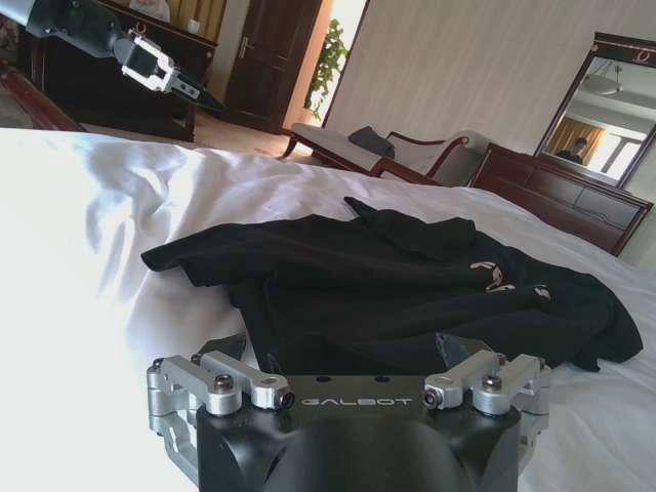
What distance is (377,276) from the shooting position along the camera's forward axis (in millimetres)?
438

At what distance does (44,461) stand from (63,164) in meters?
0.364

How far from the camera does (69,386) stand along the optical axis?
0.842ft

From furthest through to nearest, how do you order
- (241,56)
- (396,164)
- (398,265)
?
(241,56)
(396,164)
(398,265)

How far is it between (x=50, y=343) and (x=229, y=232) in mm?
183

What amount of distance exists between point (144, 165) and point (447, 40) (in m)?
4.073

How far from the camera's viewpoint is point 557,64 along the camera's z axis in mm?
3275

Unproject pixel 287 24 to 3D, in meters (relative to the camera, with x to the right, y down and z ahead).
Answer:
(-0.432, -2.726, 4.832)

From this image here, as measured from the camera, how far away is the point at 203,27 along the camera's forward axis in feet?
15.279

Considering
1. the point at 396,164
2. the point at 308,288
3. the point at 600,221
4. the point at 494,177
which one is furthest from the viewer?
the point at 494,177

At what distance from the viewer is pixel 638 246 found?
9.838 feet

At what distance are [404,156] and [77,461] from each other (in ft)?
13.468

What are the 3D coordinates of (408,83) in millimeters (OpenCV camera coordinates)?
(883, -1715, 4144)

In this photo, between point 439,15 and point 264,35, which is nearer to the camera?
point 439,15

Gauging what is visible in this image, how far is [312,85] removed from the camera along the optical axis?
5.761 m

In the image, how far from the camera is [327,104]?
5421mm

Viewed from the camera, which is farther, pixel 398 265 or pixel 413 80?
pixel 413 80

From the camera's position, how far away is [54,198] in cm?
40.9

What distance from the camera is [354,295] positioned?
1.367 feet

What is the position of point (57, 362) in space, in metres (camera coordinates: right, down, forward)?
(-0.180, 0.077, 0.270)

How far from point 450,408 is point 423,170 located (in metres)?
3.378

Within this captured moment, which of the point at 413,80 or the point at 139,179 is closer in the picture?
the point at 139,179

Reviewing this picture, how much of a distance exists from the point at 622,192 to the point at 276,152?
3116 mm
